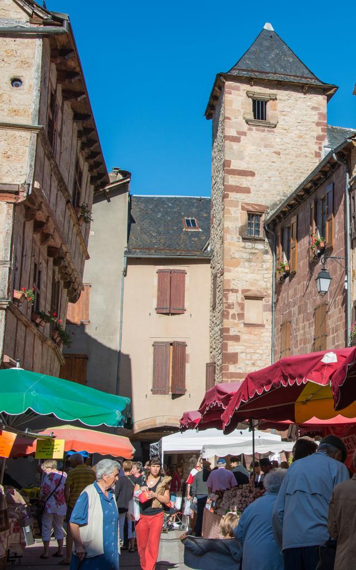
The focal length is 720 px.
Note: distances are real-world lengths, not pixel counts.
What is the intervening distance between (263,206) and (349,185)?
6.99 metres

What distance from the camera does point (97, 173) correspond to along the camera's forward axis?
18.9m

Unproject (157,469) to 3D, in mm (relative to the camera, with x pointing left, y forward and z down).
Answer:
(240, 8461, 2179)

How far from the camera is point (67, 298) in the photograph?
60.5 ft

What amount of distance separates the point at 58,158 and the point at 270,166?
445 inches

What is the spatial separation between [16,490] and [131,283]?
1722cm

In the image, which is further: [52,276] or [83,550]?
[52,276]

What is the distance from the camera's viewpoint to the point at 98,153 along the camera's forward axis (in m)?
17.9

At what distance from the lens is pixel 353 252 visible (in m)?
15.8

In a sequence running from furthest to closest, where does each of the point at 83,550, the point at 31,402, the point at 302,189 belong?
the point at 302,189
the point at 31,402
the point at 83,550

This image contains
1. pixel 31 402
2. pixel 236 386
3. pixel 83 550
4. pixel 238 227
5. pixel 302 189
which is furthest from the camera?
pixel 238 227

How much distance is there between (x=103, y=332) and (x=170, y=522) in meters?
10.7

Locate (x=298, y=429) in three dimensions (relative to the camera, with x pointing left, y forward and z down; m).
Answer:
(-2.05, 12.20, 2.46)

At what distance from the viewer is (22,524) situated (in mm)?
8547

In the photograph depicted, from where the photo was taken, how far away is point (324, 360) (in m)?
5.39

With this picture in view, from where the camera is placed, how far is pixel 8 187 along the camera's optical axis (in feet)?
37.0

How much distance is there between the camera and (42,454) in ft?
26.4

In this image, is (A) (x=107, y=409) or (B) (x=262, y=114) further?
(B) (x=262, y=114)

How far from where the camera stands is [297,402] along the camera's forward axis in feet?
26.4

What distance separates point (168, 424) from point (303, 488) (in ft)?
68.4

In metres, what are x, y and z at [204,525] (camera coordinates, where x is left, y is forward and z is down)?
(-0.33, 9.01, 3.02)

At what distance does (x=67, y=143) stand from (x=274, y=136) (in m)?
10.9

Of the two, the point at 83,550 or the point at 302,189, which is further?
the point at 302,189
